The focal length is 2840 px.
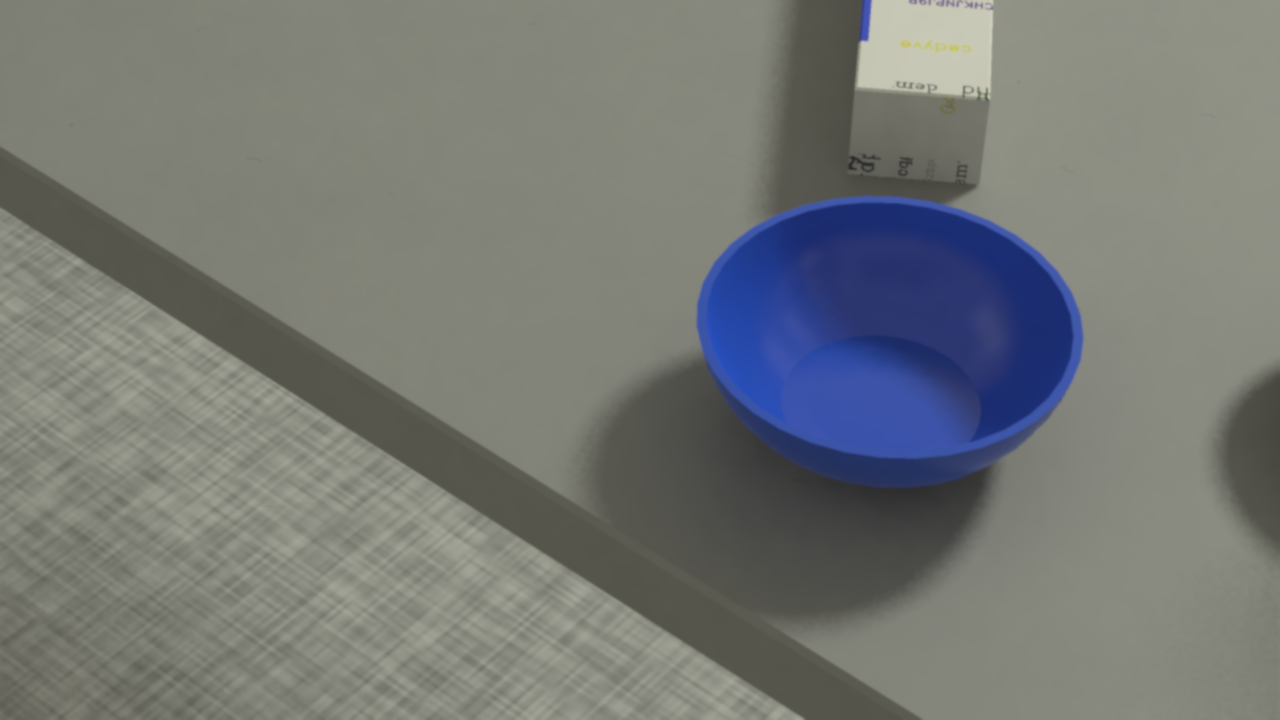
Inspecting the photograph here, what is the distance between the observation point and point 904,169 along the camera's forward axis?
3.134 feet

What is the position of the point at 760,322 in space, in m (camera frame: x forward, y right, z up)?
(0.883, 0.038, 0.012)

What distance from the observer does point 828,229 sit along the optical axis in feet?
2.926

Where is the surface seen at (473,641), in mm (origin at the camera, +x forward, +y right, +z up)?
(1820, -107, -181)

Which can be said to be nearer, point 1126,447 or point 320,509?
point 1126,447

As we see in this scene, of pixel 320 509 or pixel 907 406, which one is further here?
pixel 320 509

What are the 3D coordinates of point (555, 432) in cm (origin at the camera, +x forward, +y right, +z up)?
(86.8, -2.6, -2.2)

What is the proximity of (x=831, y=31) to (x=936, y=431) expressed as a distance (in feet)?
0.684

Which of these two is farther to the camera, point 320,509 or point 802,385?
point 320,509

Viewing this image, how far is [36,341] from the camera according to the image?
6.618 feet

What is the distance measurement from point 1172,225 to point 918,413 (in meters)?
0.132

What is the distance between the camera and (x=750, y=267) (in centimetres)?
88.0

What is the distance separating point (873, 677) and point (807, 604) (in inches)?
1.27

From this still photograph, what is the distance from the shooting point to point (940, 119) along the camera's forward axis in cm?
93.9

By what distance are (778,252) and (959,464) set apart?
0.350 ft

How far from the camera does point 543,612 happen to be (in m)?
1.839

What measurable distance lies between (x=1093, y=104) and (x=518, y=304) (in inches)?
8.84

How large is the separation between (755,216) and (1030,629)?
0.195 meters

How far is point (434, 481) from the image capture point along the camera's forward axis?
35.03 inches

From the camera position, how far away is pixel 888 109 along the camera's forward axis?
3.079 feet

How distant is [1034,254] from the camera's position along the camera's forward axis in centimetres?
87.3
